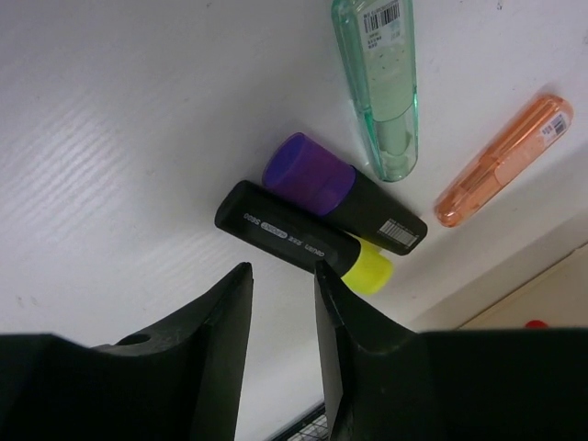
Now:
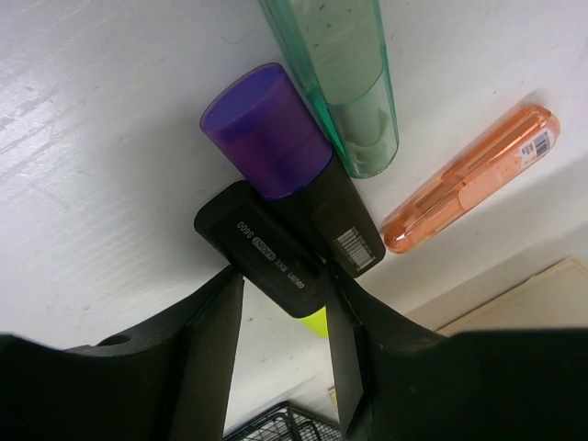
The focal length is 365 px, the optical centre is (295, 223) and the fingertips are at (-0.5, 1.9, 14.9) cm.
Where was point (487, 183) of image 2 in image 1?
[517, 161]
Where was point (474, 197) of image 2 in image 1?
[508, 174]
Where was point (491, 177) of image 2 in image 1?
[521, 156]
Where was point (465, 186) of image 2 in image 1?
[499, 166]
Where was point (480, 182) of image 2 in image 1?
[512, 161]
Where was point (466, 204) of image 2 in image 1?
[502, 180]
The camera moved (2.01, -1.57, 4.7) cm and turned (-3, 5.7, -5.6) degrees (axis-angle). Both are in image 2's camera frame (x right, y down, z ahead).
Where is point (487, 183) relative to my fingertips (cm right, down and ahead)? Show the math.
Match in image 1: (517, 161)
Lens distortion: small
Without the rotation = (517, 161) rotated by (3, -5.7, 5.6) degrees = (477, 164)
Parallax in y = 164 − 183 = -19 px
Pixels from centre = 164 − 223 = -59 px
Depth = (focal length × move down − pixels from centre × move ahead) / parallax = (365 × (-1.57) − (-59) × 4.7) / (-19) = (-573.05 − (-277.3)) / (-19) = -295.75 / (-19) = 15.6 cm
Right of the camera = (x − centre x) × depth / focal length = (487 − 295) × 15.6 / 365 = 8.2 cm
Down from the camera = (y − centre y) × depth / focal length = (183 − 223) × 15.6 / 365 = -1.7 cm
Offset = (right, down, depth) − fingertips = (8.2, -1.7, 15.6) − (-0.5, 1.9, 14.9) = (8.7, -3.6, 0.7) cm
Between the fingers? no
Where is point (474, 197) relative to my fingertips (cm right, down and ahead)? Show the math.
Match in image 1: (508, 174)
Lens distortion: small
Without the rotation = (508, 174) rotated by (3, -5.7, 5.6) degrees = (468, 176)
Parallax in y = 176 − 197 = -21 px
Pixels from centre = 176 − 223 = -47 px
Depth = (focal length × move down − pixels from centre × move ahead) / parallax = (365 × (-1.57) − (-47) × 4.7) / (-21) = (-573.05 − (-220.9)) / (-21) = -352.15 / (-21) = 16.8 cm
Right of the camera = (x − centre x) × depth / focal length = (474 − 295) × 16.8 / 365 = 8.2 cm
Down from the camera = (y − centre y) × depth / focal length = (197 − 223) × 16.8 / 365 = -1.2 cm
Offset = (right, down, depth) − fingertips = (8.2, -1.2, 16.8) − (-0.5, 1.9, 14.9) = (8.7, -3.1, 1.9) cm
Between the fingers? no
